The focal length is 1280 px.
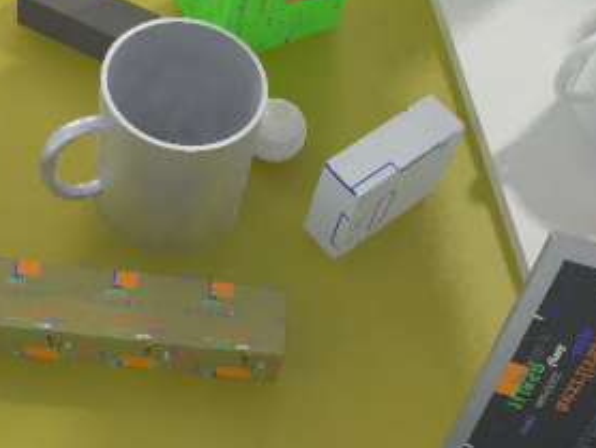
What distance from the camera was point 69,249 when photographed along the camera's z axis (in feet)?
2.50

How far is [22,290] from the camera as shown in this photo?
70.1 cm

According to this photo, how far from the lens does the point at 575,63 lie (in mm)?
800

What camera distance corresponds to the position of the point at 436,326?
77.7cm

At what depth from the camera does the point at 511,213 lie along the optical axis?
0.82m
